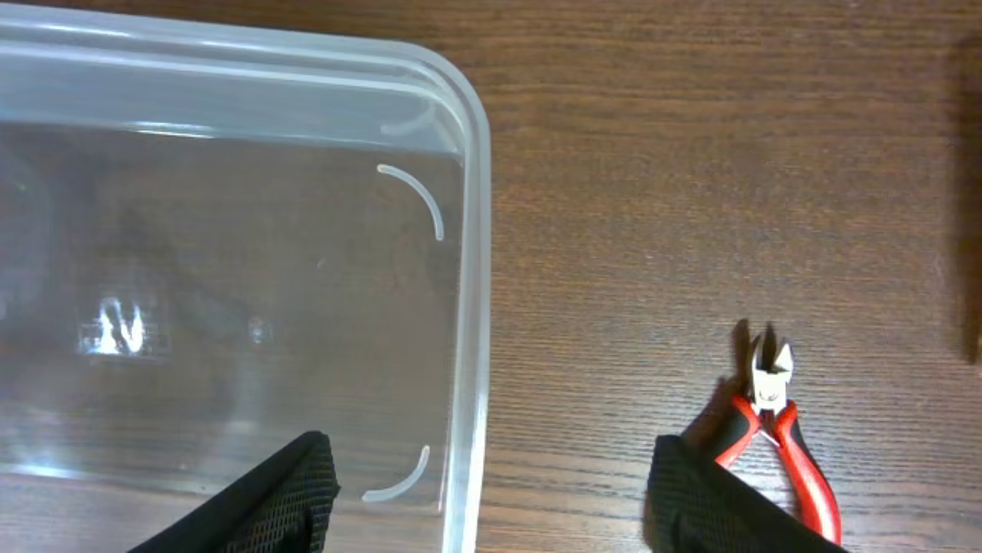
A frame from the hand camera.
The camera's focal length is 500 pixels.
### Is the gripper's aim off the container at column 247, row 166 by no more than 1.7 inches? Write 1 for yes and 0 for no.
0

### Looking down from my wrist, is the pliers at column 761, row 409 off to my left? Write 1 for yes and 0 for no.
0

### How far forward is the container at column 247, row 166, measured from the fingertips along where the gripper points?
5 inches

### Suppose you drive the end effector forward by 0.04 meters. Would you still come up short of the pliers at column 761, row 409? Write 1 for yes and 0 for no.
1

